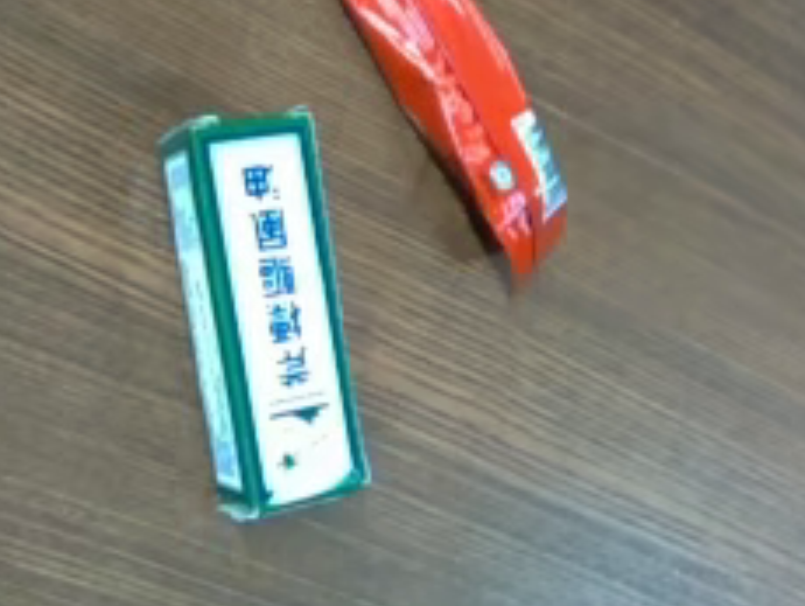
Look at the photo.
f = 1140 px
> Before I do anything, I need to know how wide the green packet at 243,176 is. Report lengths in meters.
about 0.036m
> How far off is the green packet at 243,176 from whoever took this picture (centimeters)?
about 27.1cm
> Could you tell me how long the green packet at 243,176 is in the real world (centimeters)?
about 9.3cm
